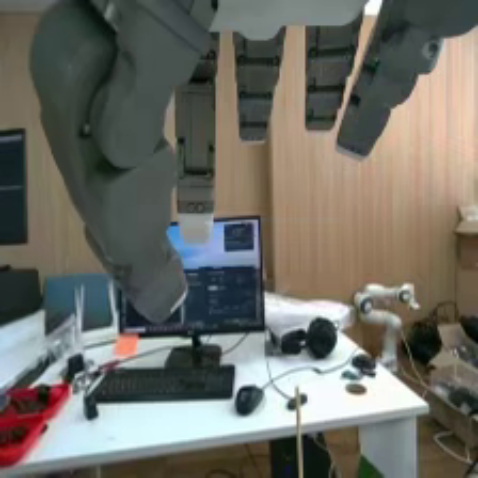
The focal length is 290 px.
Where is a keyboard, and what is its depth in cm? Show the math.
Pixel: (120, 385)
Edge pixels: (96, 387), (233, 382)
Size in the image = √((233 - 96)² + (387 - 382)²) = 137 px
Real size ≈ 43.4 cm
Depth = focal length × real size / size in the image = 290 × 43.4 / 137 = 91.9 cm
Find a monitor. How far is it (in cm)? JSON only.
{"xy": [225, 276], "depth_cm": 108.5}
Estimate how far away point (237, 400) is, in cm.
79.3
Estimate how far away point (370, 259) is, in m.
2.754
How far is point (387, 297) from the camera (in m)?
2.611
